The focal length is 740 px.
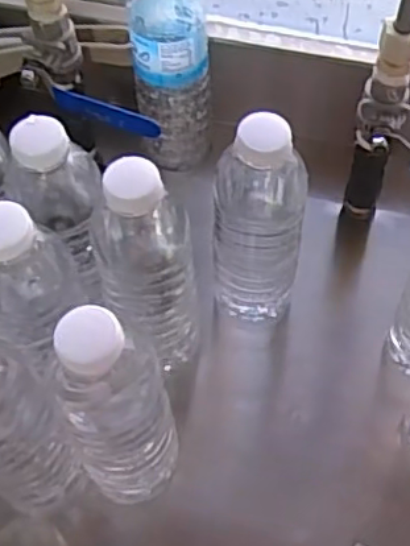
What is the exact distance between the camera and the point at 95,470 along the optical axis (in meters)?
0.52

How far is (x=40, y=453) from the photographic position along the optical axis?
0.52 m

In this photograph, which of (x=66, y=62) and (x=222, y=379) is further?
(x=222, y=379)

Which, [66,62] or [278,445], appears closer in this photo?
[66,62]

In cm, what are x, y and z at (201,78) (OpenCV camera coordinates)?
(-0.3, -15.6, 58.1)

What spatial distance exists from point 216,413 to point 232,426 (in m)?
0.04

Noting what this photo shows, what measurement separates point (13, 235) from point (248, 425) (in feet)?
1.09

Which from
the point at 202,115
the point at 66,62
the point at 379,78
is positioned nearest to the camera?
the point at 379,78

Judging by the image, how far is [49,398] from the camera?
514mm

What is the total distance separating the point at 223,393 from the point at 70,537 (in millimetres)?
163

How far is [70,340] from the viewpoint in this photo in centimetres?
35.0

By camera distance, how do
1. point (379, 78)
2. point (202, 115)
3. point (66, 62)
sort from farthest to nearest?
point (202, 115), point (66, 62), point (379, 78)

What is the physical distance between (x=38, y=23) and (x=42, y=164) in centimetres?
15.2

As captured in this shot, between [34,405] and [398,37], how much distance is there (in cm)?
34.2

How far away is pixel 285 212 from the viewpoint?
461mm

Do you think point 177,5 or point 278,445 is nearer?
point 177,5

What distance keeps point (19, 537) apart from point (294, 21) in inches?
19.27

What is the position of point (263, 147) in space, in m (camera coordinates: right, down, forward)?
(0.032, -0.070, 0.405)

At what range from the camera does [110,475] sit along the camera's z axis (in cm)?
51.8

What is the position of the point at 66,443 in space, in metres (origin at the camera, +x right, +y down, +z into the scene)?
(-0.092, 0.113, 0.515)

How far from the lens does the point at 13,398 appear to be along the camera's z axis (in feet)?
1.70

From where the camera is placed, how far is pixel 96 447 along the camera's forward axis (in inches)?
20.37

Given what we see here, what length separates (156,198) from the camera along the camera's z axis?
40.4 centimetres
